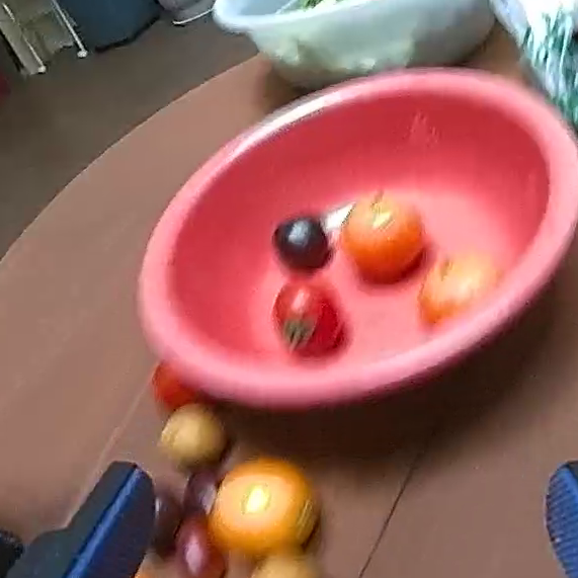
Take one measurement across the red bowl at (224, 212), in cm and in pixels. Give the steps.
True span ≈ 18.7 cm
Edges: (146, 341), (577, 143)
Span in the image = √((577 - 146)² + (341 - 143)²) = 474 px
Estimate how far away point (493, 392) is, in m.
0.235
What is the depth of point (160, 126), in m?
0.506
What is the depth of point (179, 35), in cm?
215.8
